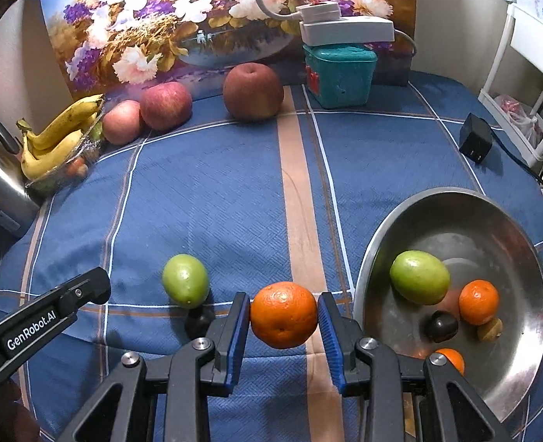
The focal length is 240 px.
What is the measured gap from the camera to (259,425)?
13.1cm

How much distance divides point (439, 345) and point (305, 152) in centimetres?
22.8

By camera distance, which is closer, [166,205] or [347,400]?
[347,400]

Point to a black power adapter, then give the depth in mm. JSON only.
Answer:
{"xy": [476, 143], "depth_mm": 209}

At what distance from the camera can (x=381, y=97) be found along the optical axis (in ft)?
0.978

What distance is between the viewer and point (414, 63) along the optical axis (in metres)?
0.339

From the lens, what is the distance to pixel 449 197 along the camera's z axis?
17.5cm

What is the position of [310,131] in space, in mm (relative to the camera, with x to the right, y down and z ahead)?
(44, -106, 263)

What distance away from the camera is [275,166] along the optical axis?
24.0cm

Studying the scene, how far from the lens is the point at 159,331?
0.573 feet

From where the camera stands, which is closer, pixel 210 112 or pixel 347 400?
pixel 347 400

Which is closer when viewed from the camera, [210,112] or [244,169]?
[244,169]

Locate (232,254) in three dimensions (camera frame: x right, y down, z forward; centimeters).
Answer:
(-3.3, 2.8, 20.1)

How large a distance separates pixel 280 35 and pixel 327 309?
34.9 centimetres

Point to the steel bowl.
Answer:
(488, 211)

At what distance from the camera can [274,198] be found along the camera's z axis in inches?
8.69

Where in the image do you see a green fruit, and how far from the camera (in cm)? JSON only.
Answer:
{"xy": [419, 277], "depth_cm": 14.1}

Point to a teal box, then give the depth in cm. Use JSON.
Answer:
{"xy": [338, 73], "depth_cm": 24.0}

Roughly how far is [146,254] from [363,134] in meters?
0.272

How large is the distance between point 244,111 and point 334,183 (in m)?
0.140

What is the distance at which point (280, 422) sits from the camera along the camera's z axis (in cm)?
13.1

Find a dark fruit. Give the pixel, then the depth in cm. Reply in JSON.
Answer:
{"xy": [442, 325], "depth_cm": 13.3}
